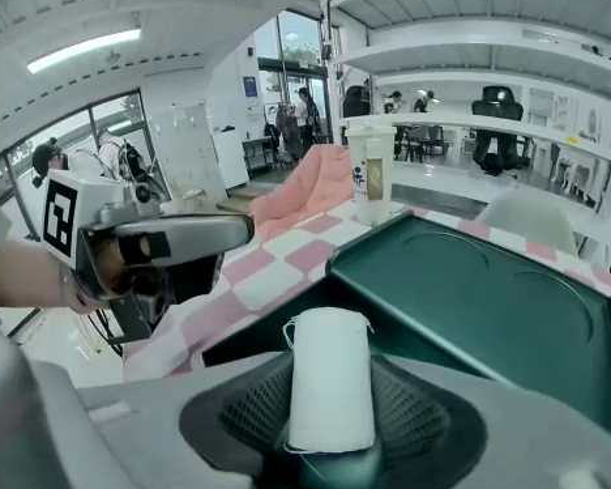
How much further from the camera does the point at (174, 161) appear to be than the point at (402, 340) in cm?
284.4cm
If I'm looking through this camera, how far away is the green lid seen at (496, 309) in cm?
9.6cm
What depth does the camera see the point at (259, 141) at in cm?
419.3cm
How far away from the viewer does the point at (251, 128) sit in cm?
409.2cm
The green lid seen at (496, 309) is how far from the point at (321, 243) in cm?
28.1cm
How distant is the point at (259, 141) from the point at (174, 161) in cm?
189.9cm
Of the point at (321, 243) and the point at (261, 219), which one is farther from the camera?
the point at (261, 219)
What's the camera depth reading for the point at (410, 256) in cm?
16.4cm
